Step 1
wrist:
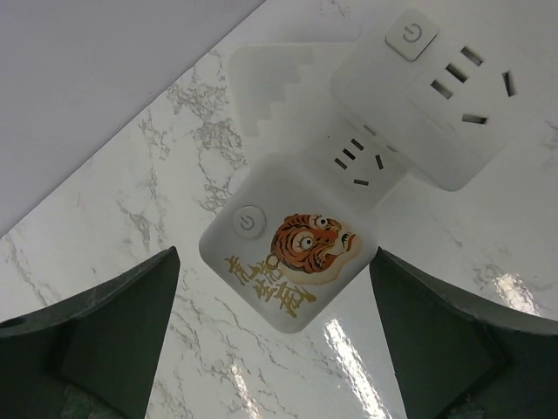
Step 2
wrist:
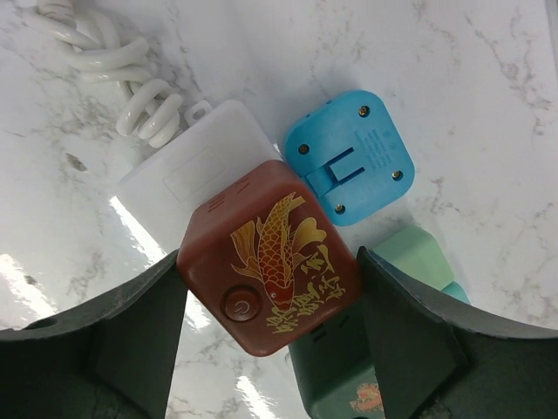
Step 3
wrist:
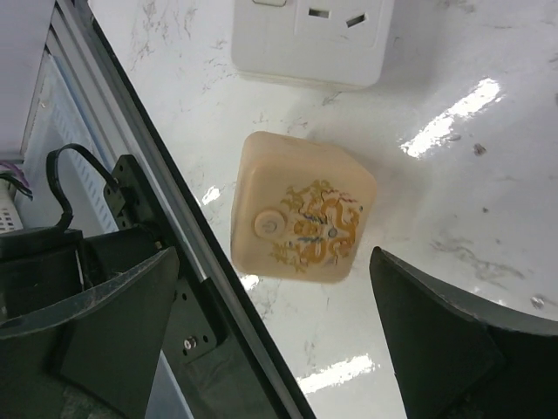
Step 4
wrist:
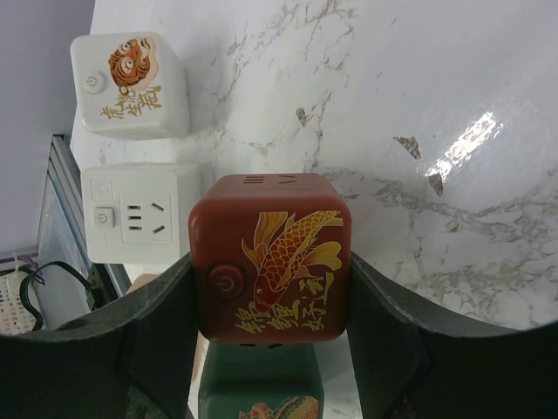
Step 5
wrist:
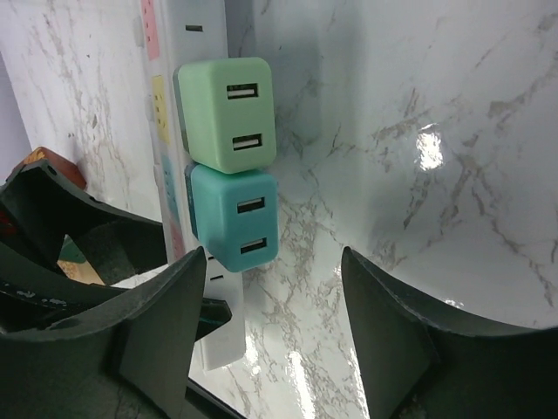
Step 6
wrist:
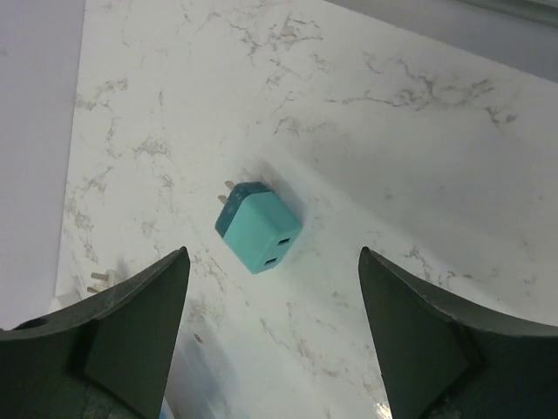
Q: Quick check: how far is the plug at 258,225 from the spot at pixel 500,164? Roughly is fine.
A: approx. 12 cm
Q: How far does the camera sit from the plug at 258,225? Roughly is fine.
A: approx. 20 cm
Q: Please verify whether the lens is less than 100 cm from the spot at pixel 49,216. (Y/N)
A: Y
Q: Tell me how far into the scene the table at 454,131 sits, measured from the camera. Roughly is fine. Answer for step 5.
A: approx. 12 cm
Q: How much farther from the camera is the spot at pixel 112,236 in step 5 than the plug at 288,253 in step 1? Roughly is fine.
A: 12 cm
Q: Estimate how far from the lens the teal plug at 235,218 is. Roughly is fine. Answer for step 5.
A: approx. 14 cm
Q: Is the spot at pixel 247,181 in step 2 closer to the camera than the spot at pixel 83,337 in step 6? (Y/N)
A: N
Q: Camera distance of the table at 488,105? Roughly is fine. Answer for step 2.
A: approx. 21 cm
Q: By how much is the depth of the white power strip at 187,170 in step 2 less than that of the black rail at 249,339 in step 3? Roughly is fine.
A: 9 cm
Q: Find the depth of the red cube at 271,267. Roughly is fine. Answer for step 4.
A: approx. 12 cm
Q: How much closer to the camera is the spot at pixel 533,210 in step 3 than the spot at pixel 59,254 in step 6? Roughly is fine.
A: 41 cm
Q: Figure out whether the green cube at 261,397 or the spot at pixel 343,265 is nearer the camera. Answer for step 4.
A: the spot at pixel 343,265
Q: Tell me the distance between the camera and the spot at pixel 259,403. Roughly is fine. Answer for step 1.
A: approx. 23 cm
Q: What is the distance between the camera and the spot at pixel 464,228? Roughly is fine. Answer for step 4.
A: approx. 14 cm
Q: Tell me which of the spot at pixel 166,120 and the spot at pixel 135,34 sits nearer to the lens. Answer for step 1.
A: the spot at pixel 135,34
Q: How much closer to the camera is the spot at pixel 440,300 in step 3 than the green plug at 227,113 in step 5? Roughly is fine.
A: 3 cm
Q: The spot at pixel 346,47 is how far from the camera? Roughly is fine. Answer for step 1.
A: approx. 21 cm
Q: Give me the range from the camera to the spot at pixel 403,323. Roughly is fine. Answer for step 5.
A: approx. 8 cm
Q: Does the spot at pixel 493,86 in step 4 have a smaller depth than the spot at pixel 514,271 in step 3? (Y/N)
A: Y
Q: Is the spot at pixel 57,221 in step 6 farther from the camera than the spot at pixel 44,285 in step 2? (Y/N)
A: Y
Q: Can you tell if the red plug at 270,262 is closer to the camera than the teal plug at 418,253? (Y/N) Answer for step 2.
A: Y
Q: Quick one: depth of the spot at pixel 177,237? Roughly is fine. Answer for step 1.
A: approx. 27 cm
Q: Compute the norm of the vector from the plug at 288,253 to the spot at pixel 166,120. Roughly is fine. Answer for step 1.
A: approx. 19 cm
